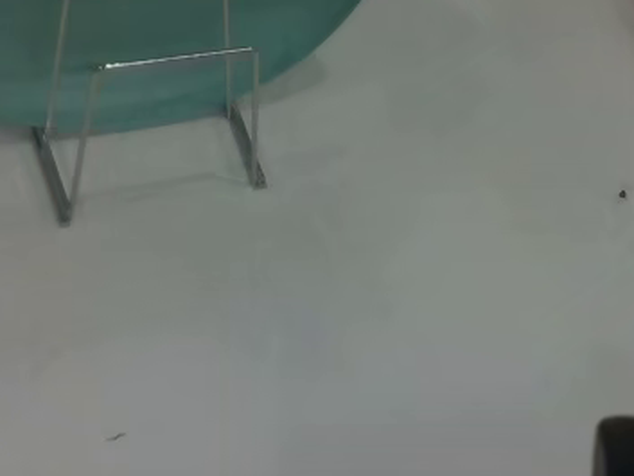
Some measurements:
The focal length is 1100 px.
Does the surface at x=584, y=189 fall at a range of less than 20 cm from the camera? no
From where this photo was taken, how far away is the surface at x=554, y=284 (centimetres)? Around 50 cm.
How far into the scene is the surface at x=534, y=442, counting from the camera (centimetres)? That's 46 cm.
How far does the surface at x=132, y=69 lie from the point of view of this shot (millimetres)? 483 mm.
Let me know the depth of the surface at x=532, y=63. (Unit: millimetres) Approximately 555 mm.
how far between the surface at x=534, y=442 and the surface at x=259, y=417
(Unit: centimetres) About 12 cm.
